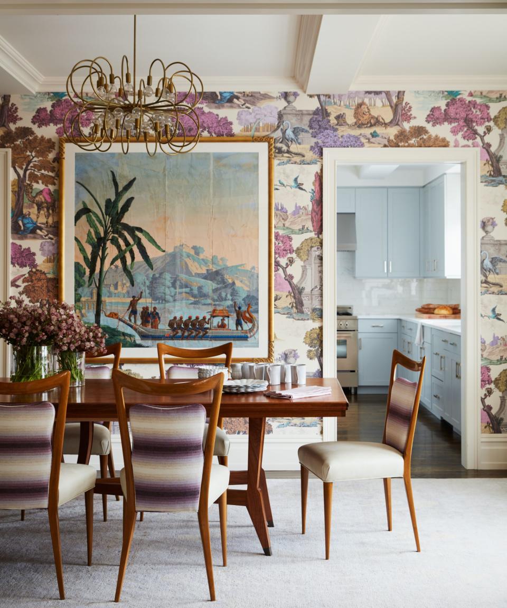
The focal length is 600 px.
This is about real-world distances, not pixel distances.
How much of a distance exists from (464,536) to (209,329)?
7.29ft

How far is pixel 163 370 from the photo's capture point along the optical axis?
3775 millimetres

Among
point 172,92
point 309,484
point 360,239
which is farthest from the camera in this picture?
point 360,239

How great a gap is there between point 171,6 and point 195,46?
188 cm

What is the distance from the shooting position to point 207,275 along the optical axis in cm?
446

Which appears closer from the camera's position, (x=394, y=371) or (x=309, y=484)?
(x=394, y=371)

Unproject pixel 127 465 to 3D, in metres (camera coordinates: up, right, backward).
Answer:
(-0.67, -0.52, -2.47)

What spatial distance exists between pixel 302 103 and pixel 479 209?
152 cm

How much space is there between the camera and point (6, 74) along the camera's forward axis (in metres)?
4.02

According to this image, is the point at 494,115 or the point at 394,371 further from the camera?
the point at 494,115

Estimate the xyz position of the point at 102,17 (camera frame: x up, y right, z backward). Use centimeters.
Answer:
(162, -86, -340)

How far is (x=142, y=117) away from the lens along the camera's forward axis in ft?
8.56

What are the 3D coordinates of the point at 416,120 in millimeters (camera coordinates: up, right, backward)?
(1364, 1211, -4441)

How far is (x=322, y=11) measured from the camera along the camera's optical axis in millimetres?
2025

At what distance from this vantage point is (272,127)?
4.45 meters

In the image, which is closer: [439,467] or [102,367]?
[102,367]

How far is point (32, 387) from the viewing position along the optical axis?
7.80ft

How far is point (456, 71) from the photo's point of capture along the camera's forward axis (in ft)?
14.1

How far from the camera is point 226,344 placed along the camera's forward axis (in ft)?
12.9

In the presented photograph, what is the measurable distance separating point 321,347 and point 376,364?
10.3 ft

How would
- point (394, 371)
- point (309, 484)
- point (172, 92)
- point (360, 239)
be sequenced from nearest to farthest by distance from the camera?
point (172, 92) < point (394, 371) < point (309, 484) < point (360, 239)

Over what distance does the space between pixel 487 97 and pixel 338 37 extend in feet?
5.39

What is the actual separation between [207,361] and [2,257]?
67.2 inches
